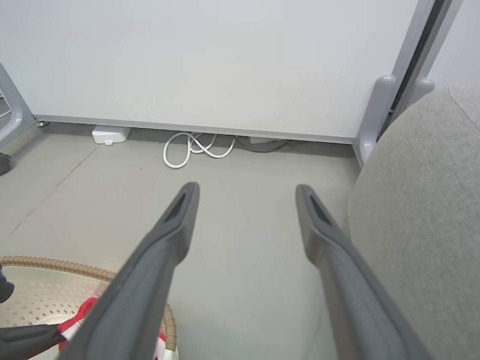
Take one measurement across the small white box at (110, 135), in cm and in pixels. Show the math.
Real span ≈ 10.0 cm
Edges: (92, 134), (127, 137)
Span in the image = sqrt((127 - 92)^2 + (137 - 134)^2) = 35 px
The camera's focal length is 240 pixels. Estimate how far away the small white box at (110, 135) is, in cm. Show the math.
Depth = focal length * real span / span in the image = 240 * 10.0 / 35 = 68.6 cm
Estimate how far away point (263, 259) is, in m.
0.469
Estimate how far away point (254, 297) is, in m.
0.419
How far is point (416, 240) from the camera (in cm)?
20.3
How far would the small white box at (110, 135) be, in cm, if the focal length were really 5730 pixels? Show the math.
Depth = focal length * real span / span in the image = 5730 * 10.0 / 35 = 1637.1 cm
